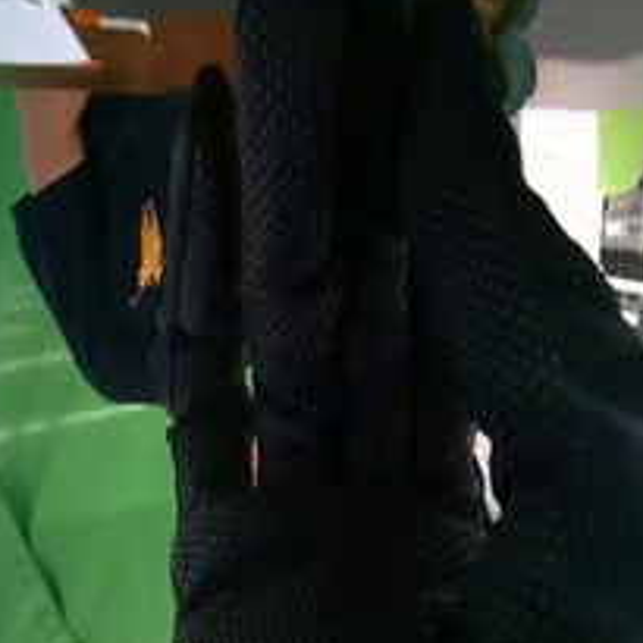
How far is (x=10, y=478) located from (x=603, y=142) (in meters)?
2.583

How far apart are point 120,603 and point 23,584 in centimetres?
28.3

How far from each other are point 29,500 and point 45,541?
3.61 inches

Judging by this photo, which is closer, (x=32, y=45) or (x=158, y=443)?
(x=32, y=45)

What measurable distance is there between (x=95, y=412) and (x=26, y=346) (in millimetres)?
213

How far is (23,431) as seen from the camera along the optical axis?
104.7 centimetres

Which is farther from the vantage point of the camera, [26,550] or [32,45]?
[26,550]

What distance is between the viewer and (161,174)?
607 mm

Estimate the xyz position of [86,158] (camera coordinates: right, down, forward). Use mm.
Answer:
(-384, -150, 569)

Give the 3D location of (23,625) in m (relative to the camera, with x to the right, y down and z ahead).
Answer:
(-0.941, 0.540, 1.120)

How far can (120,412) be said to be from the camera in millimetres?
1169

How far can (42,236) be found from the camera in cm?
55.0

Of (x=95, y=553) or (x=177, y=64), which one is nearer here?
(x=177, y=64)

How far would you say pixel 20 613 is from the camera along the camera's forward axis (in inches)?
43.80

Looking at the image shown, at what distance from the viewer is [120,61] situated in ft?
0.745

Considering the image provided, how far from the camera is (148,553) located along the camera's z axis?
1.278 meters

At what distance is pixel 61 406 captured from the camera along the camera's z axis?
108.6 cm
